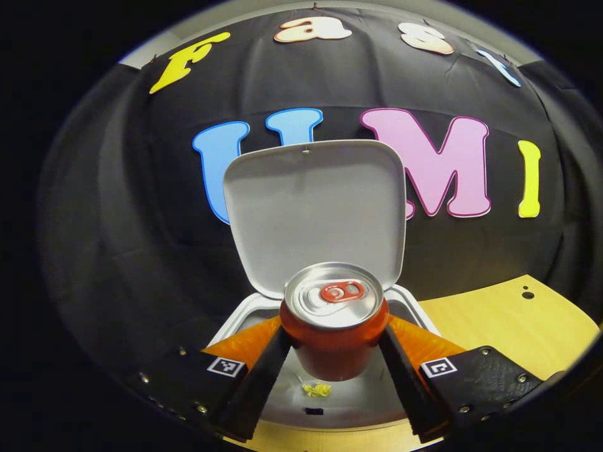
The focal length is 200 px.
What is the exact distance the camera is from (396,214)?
0.195 metres

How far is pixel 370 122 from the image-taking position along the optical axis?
382 millimetres

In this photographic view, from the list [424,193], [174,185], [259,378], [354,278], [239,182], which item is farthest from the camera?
[174,185]

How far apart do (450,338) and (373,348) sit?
18.17 inches

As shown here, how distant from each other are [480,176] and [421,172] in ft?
0.595

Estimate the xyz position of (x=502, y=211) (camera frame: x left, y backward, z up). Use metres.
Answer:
(-0.569, -0.358, 0.056)

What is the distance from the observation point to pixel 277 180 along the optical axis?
0.659ft

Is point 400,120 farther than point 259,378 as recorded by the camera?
Yes

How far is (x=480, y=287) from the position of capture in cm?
45.6

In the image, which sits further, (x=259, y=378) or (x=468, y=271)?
(x=468, y=271)

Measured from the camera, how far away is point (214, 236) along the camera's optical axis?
0.533 metres

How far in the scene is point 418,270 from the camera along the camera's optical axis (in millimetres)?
483

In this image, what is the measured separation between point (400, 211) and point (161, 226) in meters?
0.680

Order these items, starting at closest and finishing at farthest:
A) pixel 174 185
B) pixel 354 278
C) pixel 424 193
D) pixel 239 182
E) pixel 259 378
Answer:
1. pixel 259 378
2. pixel 354 278
3. pixel 239 182
4. pixel 424 193
5. pixel 174 185

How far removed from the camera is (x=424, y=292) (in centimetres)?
50.6

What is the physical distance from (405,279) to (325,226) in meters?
0.432

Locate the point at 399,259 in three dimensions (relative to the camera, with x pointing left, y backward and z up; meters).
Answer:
(-0.113, -0.210, -0.044)

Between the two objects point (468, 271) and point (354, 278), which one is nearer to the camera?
point (354, 278)

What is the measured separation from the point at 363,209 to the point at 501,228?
55.2 cm

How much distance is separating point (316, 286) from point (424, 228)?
446 mm

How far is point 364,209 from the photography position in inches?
7.84

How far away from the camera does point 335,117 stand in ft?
1.294

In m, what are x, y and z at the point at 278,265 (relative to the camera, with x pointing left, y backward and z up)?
(0.028, -0.233, -0.052)
